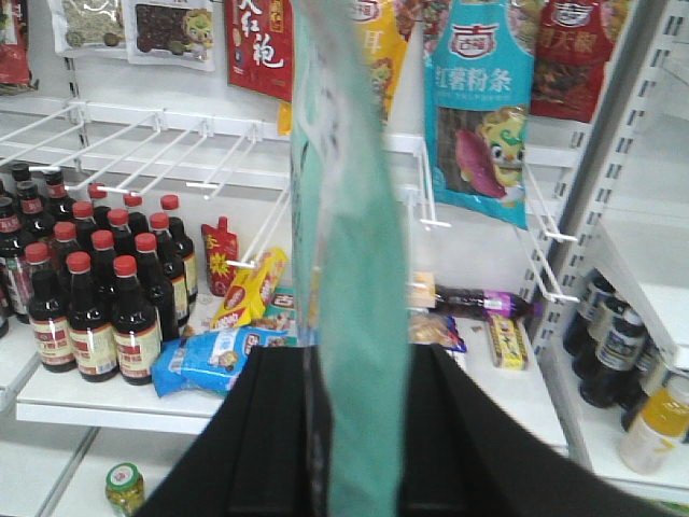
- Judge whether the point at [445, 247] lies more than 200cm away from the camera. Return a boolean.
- False
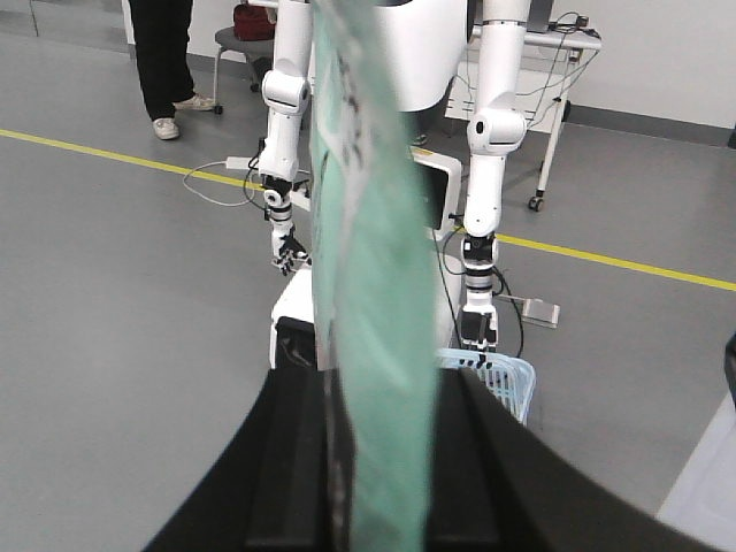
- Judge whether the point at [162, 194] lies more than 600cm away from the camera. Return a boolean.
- False
